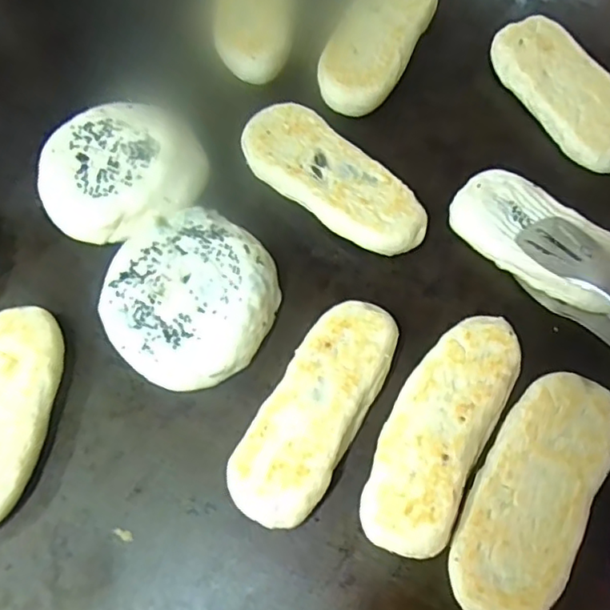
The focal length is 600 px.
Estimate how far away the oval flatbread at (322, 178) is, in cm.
44.6
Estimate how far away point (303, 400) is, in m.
0.37
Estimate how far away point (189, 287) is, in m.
0.40
